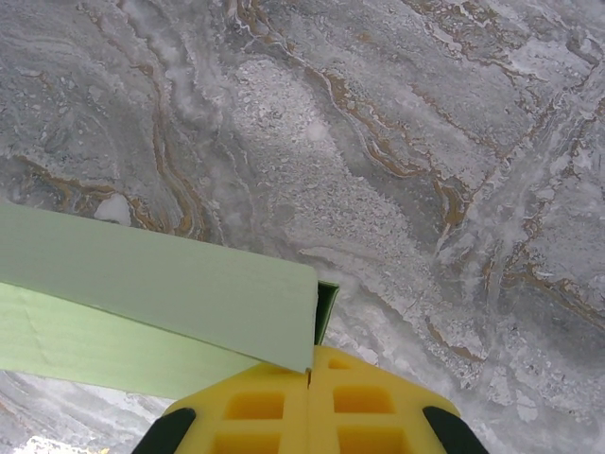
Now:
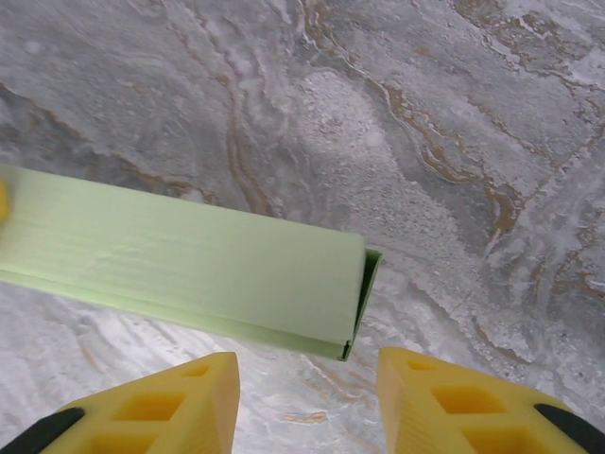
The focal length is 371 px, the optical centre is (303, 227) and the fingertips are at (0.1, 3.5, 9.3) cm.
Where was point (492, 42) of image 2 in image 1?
[434, 29]
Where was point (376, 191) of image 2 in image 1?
[321, 189]
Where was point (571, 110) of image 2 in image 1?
[512, 99]
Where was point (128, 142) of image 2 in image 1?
[34, 141]
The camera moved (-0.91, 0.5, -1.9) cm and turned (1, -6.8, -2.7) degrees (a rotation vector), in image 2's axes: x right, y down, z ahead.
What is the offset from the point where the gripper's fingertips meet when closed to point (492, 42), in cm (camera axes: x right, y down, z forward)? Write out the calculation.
Same point in image 1: (434, 29)
Lens distortion: small
Without the rotation = (434, 29) rotated by (-1, 6.8, 2.7) degrees = (494, 35)
Shift in y = 35 − 42 = -7 px, too small to triangulate
Estimated depth ≈ 25.4 cm
Right of the camera ≈ 13.1 cm
Down from the camera ≈ -12.9 cm
Offset = (right, down, depth) − fingertips = (13.1, -12.9, 25.4) − (0.1, 3.5, 9.3) = (13.0, -16.4, 16.1) cm
Is that point where the fingertips would close? no
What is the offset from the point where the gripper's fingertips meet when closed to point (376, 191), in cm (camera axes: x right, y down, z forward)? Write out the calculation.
Same point in image 1: (321, 189)
Lens distortion: small
Without the rotation = (321, 189) rotated by (-1, 6.8, 2.7) degrees = (367, 197)
Shift in x = 367 − 376 = -9 px, too small to triangulate
Estimated depth ≈ 23.7 cm
Right of the camera = (x − centre x) × depth ÷ focal length = (376 − 303) × 23.7 ÷ 371 = 4.7 cm
Down from the camera = (y − centre y) × depth ÷ focal length = (191 − 227) × 23.7 ÷ 371 = -2.3 cm
Offset = (right, down, depth) − fingertips = (4.7, -2.3, 23.7) − (0.1, 3.5, 9.3) = (4.6, -5.8, 14.4) cm
Is that point where the fingertips would close? no
